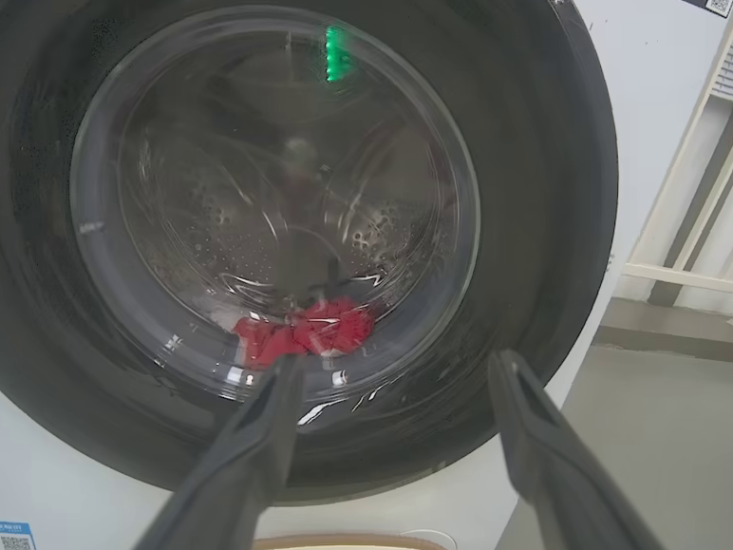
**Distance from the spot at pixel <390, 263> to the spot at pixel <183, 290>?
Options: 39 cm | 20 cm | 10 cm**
20 cm

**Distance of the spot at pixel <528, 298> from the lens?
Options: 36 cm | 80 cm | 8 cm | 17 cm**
36 cm

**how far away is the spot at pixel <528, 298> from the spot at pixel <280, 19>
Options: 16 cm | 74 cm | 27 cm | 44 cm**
27 cm

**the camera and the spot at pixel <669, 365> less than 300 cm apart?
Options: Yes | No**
Yes

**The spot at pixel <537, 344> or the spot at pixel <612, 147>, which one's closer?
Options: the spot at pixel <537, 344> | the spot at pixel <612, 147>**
the spot at pixel <612, 147>

